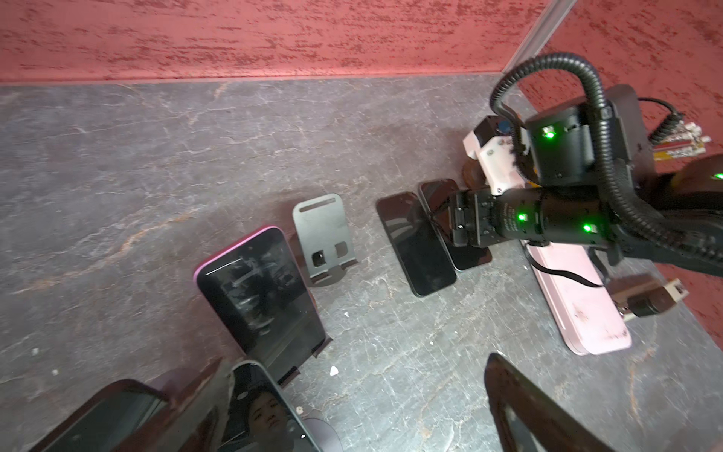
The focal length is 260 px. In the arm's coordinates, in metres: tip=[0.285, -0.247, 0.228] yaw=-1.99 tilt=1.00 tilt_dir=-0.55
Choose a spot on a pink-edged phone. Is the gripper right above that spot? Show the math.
Pink-edged phone: at (249, 281)
Going straight down, the gripper lands at: (318, 378)
Error right in the picture ≈ -0.066 m
Error up in the picture ≈ 0.062 m
Picture right, in the arm's axes = (cos(yaw), sin(yaw)) = (cos(-1.99), sin(-1.99)) = (-0.407, -0.913)
Picture up, in the arm's axes = (-sin(yaw), cos(yaw)) = (0.913, -0.407)
Move = error right * picture right + error up * picture up = -0.066 * (-0.407, -0.913) + 0.062 * (0.913, -0.407) = (0.083, 0.035) m
Target = tip + move = (0.285, -0.247) + (0.083, 0.035) = (0.368, -0.212) m
Distance to move = sqrt(0.083^2 + 0.035^2) = 0.090 m
Lined up (within 0.02 m)? 0.090 >= 0.02, so no
